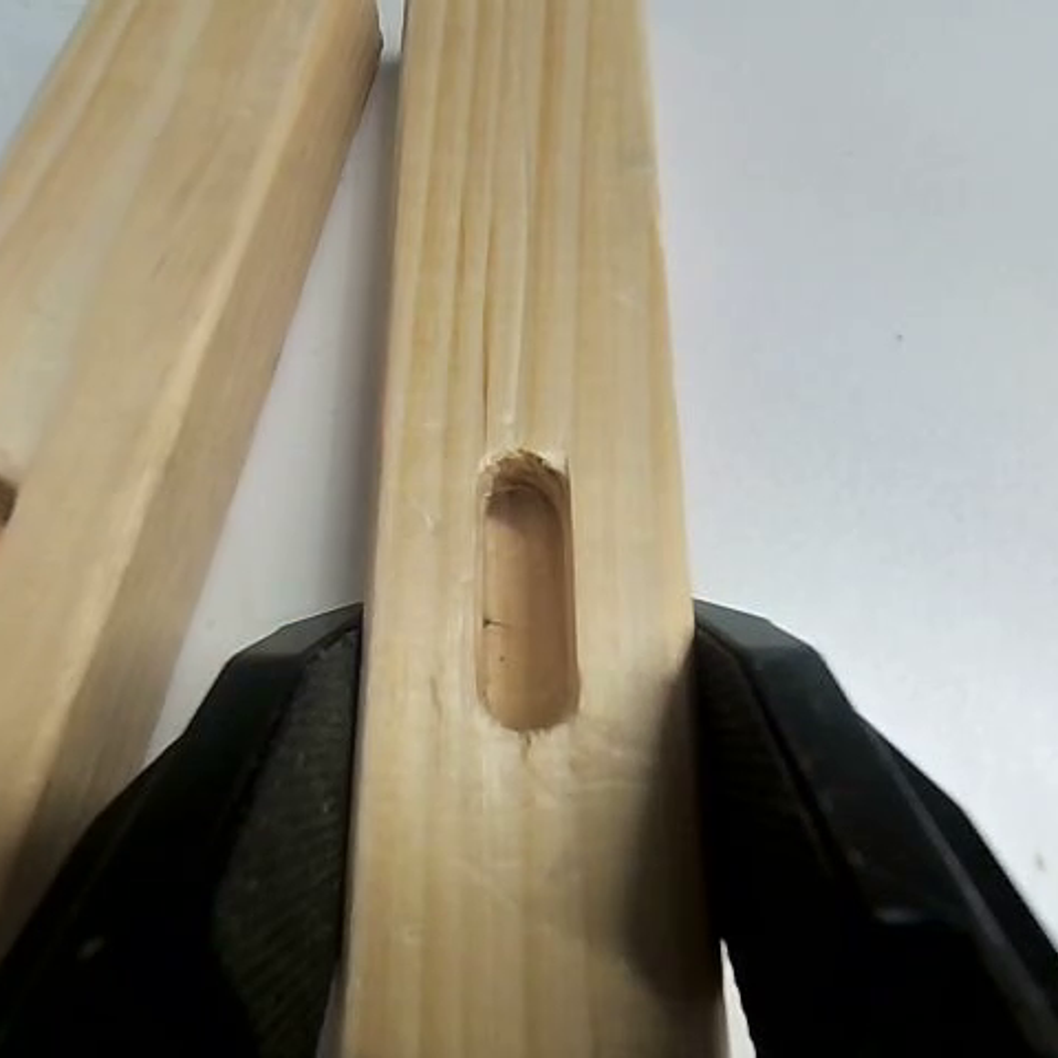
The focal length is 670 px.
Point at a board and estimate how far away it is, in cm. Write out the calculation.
Location: (527, 397)
Endpoints: (375, 529), (684, 529)
Size in pixels = 684 - 375 = 309 px
Physical size ≈ 4.0 cm
Distance = focal length × physical size / size in pixels = 670 × 4.0 / 309 = 8.7 cm
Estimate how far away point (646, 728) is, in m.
0.075
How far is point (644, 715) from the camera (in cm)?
7.5
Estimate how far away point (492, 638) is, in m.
0.083
